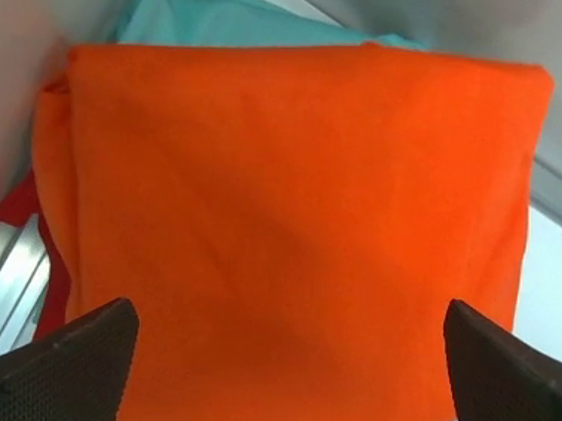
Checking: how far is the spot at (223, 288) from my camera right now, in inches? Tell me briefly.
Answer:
The depth of the spot at (223, 288) is 10.4 in.
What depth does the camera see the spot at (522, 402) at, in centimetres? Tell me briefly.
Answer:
The estimated depth of the spot at (522, 402) from the camera is 9.0 cm.
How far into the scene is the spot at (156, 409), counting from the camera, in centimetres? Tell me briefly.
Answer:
The distance between the lens and the spot at (156, 409) is 26.3 cm.
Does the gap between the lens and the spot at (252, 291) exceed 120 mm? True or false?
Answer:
true
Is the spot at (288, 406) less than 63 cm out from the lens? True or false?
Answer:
true
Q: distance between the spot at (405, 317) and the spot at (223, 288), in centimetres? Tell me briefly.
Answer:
Going straight from the spot at (405, 317) to the spot at (223, 288) covers 9.2 cm.
